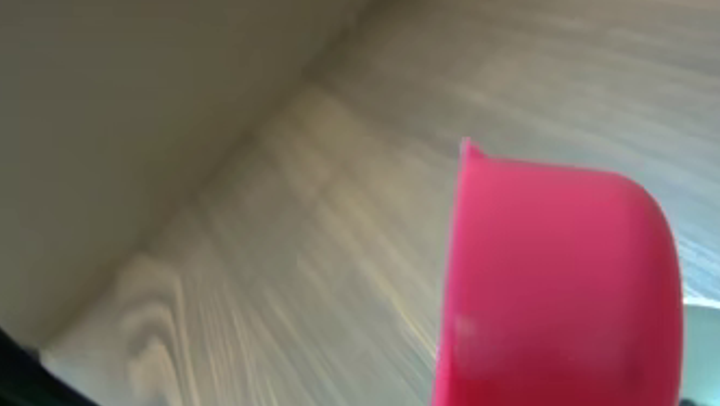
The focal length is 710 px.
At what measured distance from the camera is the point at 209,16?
0.88 metres

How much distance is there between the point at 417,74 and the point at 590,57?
0.22 m

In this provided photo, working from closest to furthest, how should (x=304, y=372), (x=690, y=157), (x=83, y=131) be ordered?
(x=690, y=157) → (x=304, y=372) → (x=83, y=131)

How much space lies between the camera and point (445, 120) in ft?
2.16

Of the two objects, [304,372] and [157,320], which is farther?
[157,320]

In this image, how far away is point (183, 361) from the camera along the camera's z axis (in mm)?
713

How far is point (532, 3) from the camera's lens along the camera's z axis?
68.2 cm

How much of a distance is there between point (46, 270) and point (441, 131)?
575mm

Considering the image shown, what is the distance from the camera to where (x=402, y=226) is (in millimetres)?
605

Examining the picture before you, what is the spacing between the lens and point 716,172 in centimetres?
42.2

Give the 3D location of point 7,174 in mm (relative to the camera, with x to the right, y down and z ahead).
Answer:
(-414, -32, 878)

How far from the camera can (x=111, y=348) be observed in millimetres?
843

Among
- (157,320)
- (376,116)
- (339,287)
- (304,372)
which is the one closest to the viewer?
(304,372)

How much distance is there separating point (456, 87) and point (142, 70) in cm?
40.6

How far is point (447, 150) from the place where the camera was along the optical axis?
0.63 metres

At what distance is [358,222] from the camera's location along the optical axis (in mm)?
653

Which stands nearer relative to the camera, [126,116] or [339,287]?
[339,287]

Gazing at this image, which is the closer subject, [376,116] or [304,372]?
[304,372]

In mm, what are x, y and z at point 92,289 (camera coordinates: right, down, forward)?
(-353, 117, 968)

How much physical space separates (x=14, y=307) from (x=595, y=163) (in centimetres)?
77.8

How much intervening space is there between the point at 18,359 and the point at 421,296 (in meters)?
0.33

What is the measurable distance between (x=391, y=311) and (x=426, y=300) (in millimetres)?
33

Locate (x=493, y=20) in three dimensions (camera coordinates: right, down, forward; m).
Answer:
(0.136, -0.183, 0.712)
